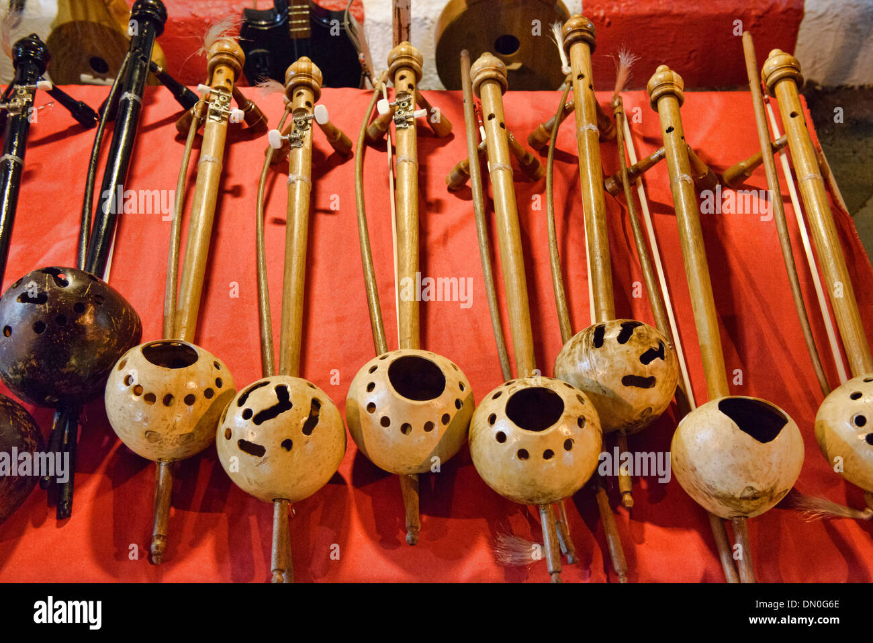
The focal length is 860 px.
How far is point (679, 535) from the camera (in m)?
0.934
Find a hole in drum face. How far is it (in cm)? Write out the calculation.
Pixel: (754, 416)
Opposite edges: (718, 402), (782, 429)
Size in the image = √((782 − 718)² + (429 − 402)²) = 69 px
True size ≈ 7.0 cm
Depth = focal length × true size / size in the image = 860 × 7.0 / 69 = 87.2 cm
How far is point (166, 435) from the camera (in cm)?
87.5
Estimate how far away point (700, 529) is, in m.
0.938
